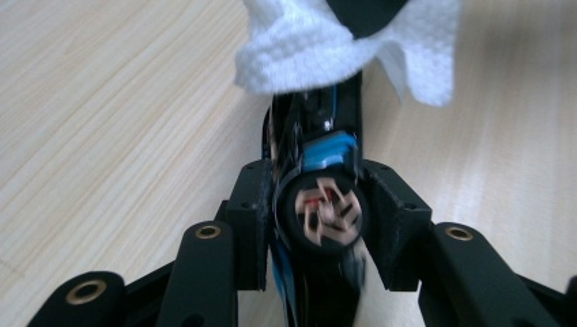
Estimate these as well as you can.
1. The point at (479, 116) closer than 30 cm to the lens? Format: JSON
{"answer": true}
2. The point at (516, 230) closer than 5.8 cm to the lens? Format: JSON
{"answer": false}
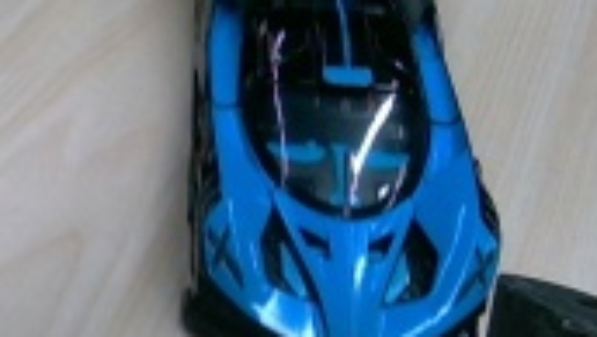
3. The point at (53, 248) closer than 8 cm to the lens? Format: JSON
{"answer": false}
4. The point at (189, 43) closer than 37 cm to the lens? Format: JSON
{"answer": true}
